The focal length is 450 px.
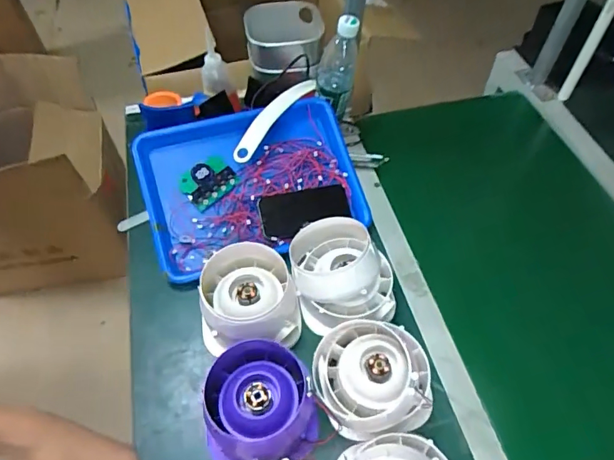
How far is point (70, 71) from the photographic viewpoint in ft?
4.474

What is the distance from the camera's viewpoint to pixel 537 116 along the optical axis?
0.964 metres

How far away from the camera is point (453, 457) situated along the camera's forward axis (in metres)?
0.547

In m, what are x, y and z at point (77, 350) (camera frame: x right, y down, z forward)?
(-0.780, 0.411, 1.562)

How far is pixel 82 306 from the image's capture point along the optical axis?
5.142ft

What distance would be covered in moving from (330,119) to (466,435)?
0.528 metres

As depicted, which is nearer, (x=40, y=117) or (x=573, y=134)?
(x=573, y=134)

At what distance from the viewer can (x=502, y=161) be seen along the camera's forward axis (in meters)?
0.896

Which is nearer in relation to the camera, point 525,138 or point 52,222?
point 525,138

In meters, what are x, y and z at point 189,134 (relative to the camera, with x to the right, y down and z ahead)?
(-0.193, -0.156, 0.751)

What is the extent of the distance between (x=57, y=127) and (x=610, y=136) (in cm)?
147.9

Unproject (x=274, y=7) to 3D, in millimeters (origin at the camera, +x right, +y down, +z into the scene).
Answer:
(-62, -424, 872)

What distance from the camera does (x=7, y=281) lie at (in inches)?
57.73

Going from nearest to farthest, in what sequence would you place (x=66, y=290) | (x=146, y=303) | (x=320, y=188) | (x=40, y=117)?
(x=146, y=303)
(x=320, y=188)
(x=40, y=117)
(x=66, y=290)

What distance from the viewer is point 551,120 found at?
0.940m

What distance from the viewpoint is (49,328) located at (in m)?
1.559

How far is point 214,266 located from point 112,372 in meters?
1.163

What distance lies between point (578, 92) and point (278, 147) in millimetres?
627

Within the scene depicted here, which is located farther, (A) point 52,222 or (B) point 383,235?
(A) point 52,222

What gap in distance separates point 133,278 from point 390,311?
0.394m

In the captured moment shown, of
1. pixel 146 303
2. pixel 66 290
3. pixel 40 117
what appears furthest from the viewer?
pixel 66 290

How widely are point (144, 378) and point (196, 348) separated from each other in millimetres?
74

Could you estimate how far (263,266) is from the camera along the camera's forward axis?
65.1 cm
